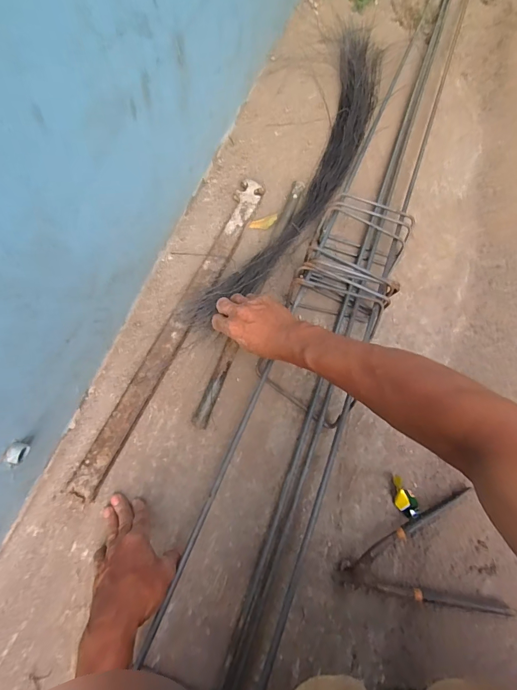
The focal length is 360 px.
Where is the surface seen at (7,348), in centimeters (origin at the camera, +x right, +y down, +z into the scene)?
(-24.3, 0.3, 35.2)

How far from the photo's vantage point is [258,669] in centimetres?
42.9

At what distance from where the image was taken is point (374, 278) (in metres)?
0.555

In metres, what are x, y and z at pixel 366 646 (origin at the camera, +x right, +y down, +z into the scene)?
(0.134, 0.375, 0.453)

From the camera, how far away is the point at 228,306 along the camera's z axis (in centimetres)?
48.9

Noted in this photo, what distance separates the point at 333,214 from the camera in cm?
64.2

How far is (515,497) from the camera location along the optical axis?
24.3cm

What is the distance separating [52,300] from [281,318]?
10.40 inches

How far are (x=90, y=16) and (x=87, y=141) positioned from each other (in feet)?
0.320

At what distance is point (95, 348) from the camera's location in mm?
518

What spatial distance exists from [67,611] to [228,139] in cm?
81.8

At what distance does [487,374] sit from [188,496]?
20.07 inches

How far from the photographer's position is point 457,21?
99.2cm

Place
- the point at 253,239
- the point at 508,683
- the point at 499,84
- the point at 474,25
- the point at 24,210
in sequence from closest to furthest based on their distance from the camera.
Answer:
the point at 24,210
the point at 508,683
the point at 253,239
the point at 499,84
the point at 474,25

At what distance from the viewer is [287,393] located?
56.7 centimetres

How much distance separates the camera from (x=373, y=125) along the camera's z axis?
29.89 inches

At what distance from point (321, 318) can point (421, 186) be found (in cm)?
38.4

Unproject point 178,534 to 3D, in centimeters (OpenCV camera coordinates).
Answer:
(-10.5, 25.1, 48.2)

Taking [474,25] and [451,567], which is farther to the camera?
[474,25]

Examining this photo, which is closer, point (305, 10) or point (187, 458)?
point (187, 458)

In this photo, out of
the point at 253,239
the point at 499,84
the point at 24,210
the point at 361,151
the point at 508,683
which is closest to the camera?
the point at 24,210

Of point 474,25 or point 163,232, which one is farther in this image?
point 474,25

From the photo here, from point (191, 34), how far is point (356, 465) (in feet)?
2.097
